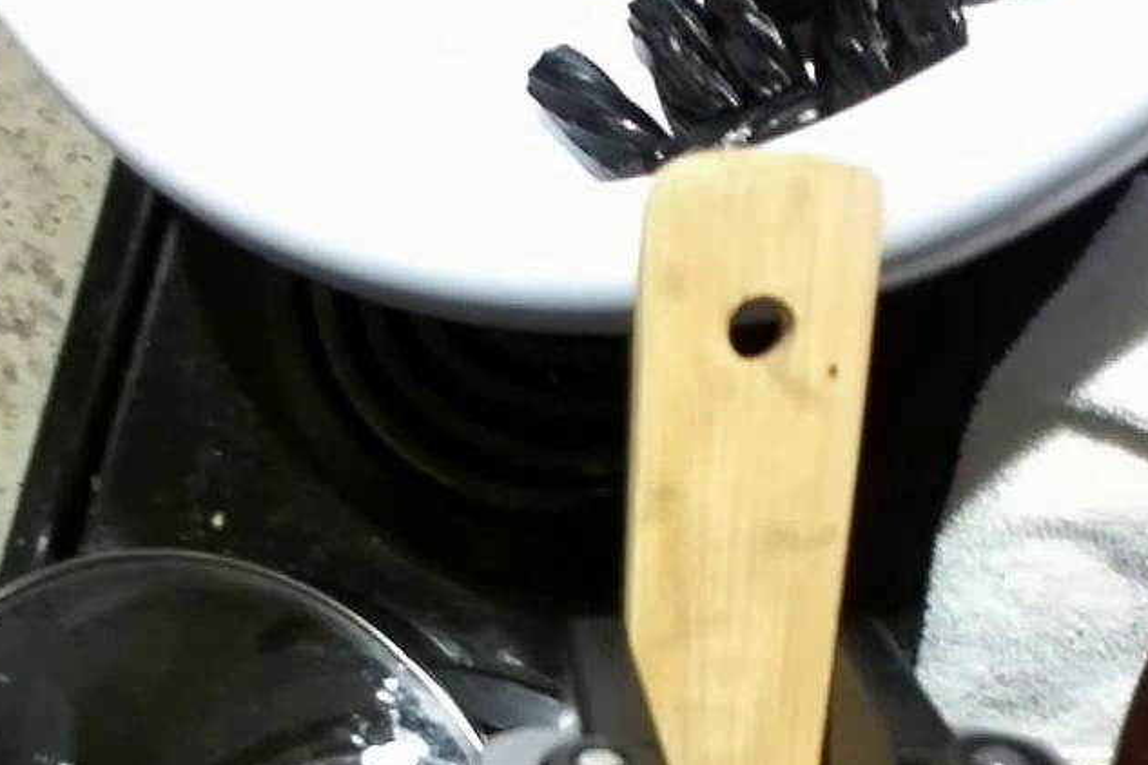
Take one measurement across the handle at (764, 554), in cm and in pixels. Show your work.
Physical size ≈ 2.5 cm
Endpoints: (629, 540), (843, 563)
Apparent size = √((843 - 629)² + (563 - 540)²) = 215 px
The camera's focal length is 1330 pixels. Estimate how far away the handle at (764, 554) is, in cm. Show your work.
Distance from the camera = focal length × physical size / apparent size = 1330 × 2.5 / 215 = 15.5 cm
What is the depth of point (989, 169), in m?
0.195
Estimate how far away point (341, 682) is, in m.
0.338
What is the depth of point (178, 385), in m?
0.386
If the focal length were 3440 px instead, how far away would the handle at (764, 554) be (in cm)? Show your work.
Distance from the camera = focal length × physical size / apparent size = 3440 × 2.5 / 215 = 40.0 cm
